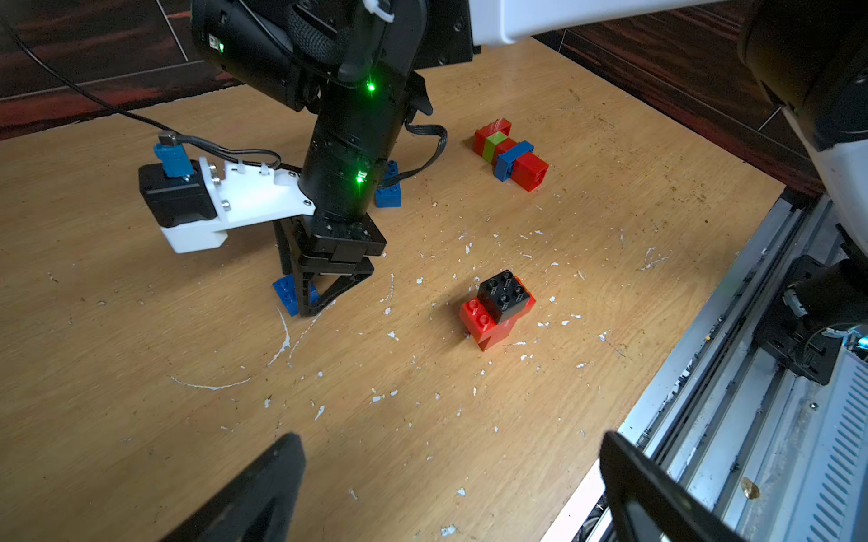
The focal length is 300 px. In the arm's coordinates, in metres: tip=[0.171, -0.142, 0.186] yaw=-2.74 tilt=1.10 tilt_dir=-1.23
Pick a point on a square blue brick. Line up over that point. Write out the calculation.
Square blue brick: at (285, 287)
Spot straight below the gripper: (415, 482)
Offset right in the picture ≈ -0.136 m
Offset up in the picture ≈ 0.148 m
Picture right, in the arm's axes = (cos(yaw), sin(yaw)) = (cos(-2.74), sin(-2.74)) = (-0.920, -0.391)
Picture up, in the arm's axes = (-sin(yaw), cos(yaw)) = (0.391, -0.920)
Move = offset right × picture right + offset up × picture up = -0.136 × (-0.920, -0.391) + 0.148 × (0.391, -0.920) = (0.183, -0.083) m
Goal = tip + move = (0.171, -0.142) + (0.183, -0.083) = (0.354, -0.225) m
Distance to move = √(0.183² + (-0.083)²) = 0.201 m
Already lined up (within 0.02 m)? 0.201 ≥ 0.02, so no
